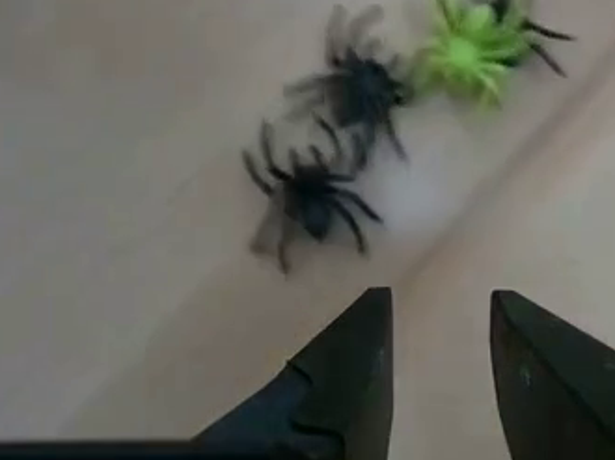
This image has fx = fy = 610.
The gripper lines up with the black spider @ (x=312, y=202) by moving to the left.
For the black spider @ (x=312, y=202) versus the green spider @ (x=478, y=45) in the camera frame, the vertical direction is down.
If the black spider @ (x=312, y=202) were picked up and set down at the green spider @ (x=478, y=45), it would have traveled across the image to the right.
